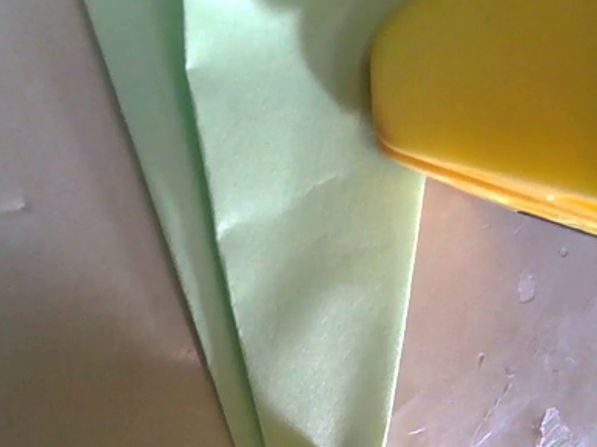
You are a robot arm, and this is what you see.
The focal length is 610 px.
**Question:** how far between the surface at (127, 255) and the surface at (335, 242)
Give it in inches. Answer in JSON.
**Answer:** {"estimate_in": 1.1}

**Question:** What's the range from the camera to the surface at (147, 338)? Give it in inches. Answer in JSON.
**Answer:** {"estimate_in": 2.7}

**Question:** Find the distance between the surface at (196, 205) and the surface at (133, 342). Give it in inches. Answer in JSON.
**Answer:** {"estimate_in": 0.7}

